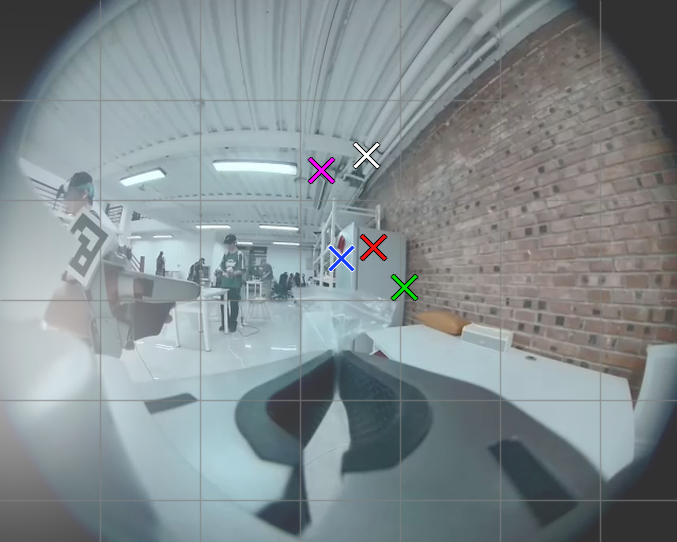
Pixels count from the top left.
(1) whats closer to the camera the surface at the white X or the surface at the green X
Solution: the surface at the green X
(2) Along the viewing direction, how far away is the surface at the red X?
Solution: 4.3 ft
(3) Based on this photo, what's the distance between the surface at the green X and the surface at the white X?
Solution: 5.7 ft
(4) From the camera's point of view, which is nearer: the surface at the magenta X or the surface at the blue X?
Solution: the surface at the blue X
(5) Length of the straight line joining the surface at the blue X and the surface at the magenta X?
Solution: 5.6 ft
